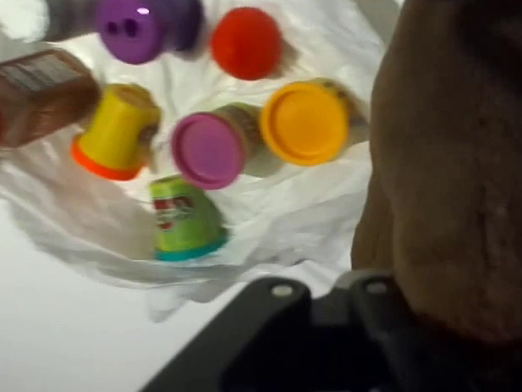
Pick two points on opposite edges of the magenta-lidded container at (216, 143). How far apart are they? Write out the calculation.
Actual size ≈ 4.9 cm
Edge pixels: (210, 111), (229, 184)
Size in pixels = √((229 - 210)² + (184 - 111)²) = 75 px
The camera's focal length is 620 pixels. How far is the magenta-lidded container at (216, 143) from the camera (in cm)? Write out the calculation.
Depth = focal length · actual size / size in pixels = 620 · 4.9 / 75 = 40.5 cm
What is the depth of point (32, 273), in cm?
57.8
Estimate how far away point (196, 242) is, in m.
0.447
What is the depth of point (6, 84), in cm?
39.1
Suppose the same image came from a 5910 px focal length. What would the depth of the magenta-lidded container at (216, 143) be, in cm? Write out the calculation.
Depth = focal length · actual size / size in pixels = 5910 · 4.9 / 75 = 386.1 cm
